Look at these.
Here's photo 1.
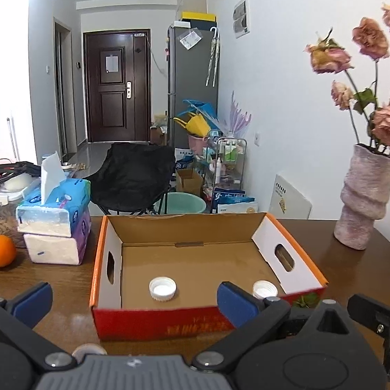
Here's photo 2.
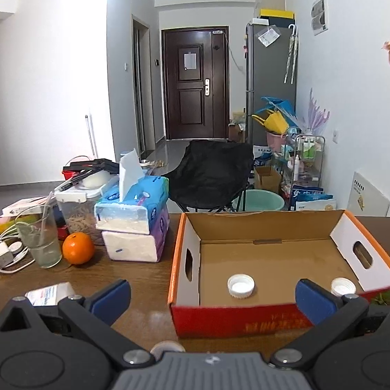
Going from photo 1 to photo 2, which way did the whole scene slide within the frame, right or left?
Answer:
right
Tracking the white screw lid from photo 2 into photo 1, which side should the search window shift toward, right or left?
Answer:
left
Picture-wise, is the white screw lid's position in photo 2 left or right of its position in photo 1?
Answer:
right
